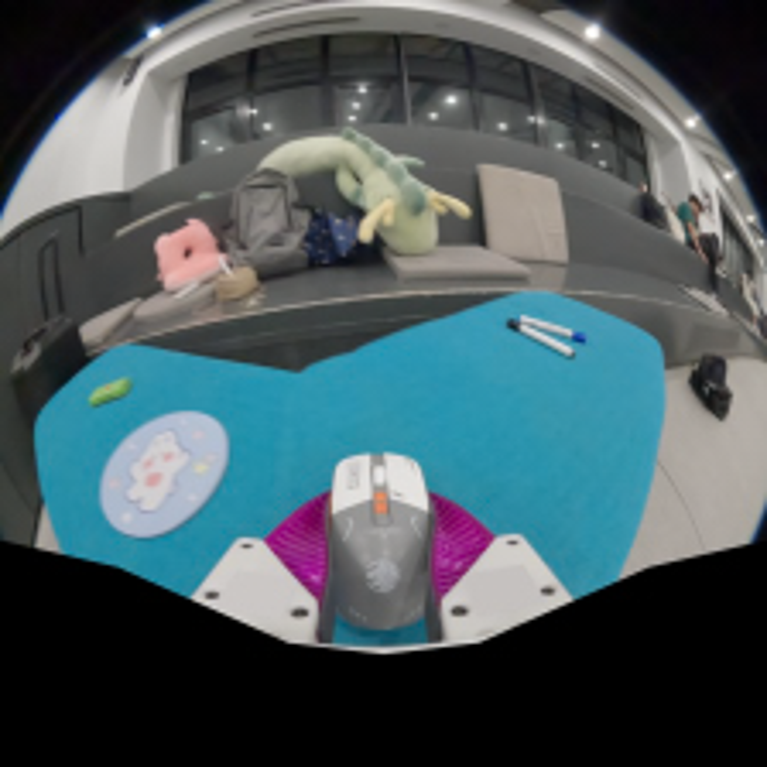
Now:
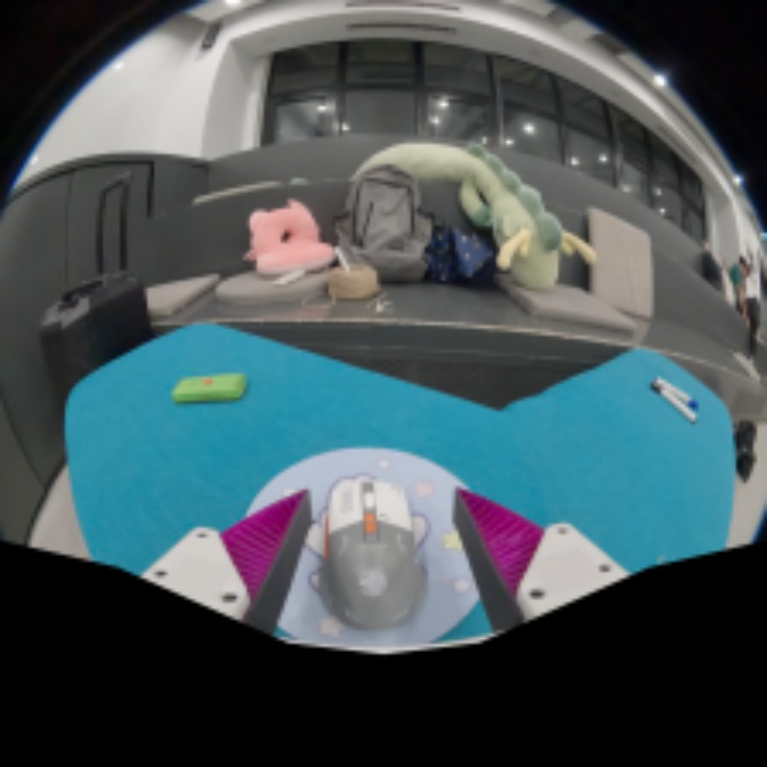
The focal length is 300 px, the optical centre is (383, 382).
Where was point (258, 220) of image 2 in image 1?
[162, 244]
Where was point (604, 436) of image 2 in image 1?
[395, 380]
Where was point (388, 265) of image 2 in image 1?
[268, 261]
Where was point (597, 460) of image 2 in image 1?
[368, 404]
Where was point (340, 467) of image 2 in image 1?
[159, 427]
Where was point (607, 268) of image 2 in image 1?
[505, 221]
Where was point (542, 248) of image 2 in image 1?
[409, 213]
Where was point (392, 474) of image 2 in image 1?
[184, 428]
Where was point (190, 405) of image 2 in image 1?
[99, 406]
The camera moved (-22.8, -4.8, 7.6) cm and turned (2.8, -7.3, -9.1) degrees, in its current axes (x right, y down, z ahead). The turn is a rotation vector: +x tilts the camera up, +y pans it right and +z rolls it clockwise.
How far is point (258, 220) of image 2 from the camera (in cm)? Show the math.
Match in image 1: (162, 244)
Lens distortion: too large to triangulate
Estimated depth: about 91.5 cm
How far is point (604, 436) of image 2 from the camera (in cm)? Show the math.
Match in image 1: (395, 380)
Lens distortion: too large to triangulate
Estimated depth: about 31.2 cm
